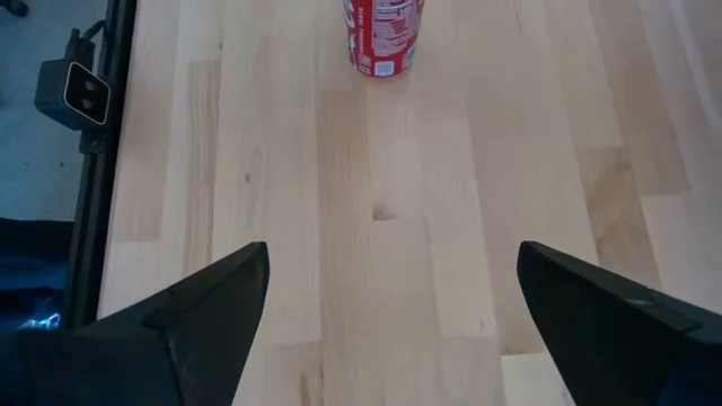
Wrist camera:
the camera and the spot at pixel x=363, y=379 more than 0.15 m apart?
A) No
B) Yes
B)
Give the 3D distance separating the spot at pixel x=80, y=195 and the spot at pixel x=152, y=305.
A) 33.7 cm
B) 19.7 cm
A)
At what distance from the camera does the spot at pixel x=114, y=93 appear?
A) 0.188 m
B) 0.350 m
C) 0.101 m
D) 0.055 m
B)
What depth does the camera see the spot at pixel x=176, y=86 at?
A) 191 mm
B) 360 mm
B)
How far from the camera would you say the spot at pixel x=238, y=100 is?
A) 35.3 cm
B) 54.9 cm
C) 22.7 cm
A)
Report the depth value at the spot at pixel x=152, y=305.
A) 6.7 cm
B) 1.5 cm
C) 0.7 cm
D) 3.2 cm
A)
